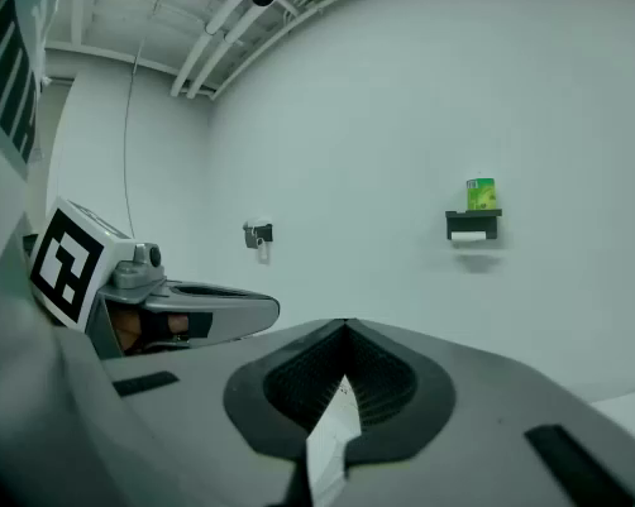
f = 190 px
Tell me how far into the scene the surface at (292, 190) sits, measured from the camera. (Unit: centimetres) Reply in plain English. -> The depth is 102.1 cm.
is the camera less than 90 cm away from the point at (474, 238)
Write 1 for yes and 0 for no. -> 1
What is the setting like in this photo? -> It is an indoor space with plain pale walls and exposed pipes along the ceiling.
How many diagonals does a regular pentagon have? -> Five diagonals
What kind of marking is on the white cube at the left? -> It has a black and white square marker pattern, like a fiducial tag.
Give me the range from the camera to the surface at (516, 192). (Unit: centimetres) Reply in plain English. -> It's roughly 39.2 cm from the lens.
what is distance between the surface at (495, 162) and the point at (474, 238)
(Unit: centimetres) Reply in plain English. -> It's about 28.0 cm.
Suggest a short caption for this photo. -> Gripper view of a bathroom-style wall
